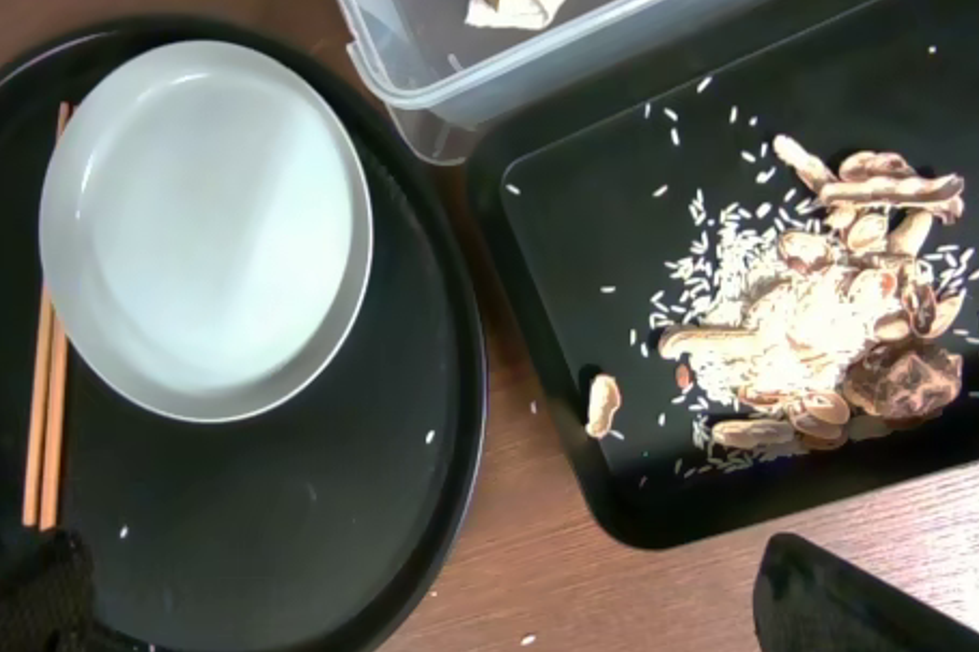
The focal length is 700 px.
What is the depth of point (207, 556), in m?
0.38
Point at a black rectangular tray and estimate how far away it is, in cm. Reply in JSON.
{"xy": [601, 227], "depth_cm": 31.8}
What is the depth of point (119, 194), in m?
0.37
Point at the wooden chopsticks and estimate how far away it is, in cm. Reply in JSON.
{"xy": [46, 409], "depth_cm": 39.7}
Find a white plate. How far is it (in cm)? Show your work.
Position in the image: (203, 227)
Opposite edges: (206, 41), (206, 422)
Size in pixels = 422 - 41 = 381 px
Physical size: about 19.2 cm
Distance = focal length * physical size / size in pixels = 700 * 19.2 / 381 = 35.3 cm
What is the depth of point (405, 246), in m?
0.34
